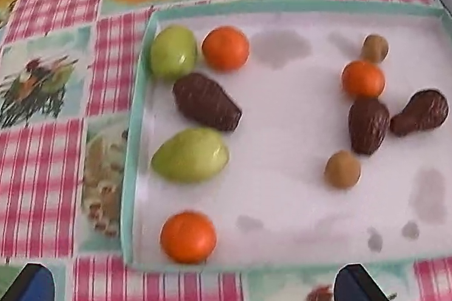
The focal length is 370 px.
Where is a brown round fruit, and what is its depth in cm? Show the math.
Location: (343, 169)
Opposite edges: (342, 150), (342, 189)
Size in the image = 189 − 150 = 39 px
True size ≈ 2.6 cm
Distance = focal length × true size ÷ size in the image = 370 × 2.6 ÷ 39 = 24.7 cm
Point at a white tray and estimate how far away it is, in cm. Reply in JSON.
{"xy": [272, 207], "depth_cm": 25.5}
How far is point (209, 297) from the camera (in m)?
0.236
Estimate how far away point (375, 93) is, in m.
0.259
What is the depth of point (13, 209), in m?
0.289
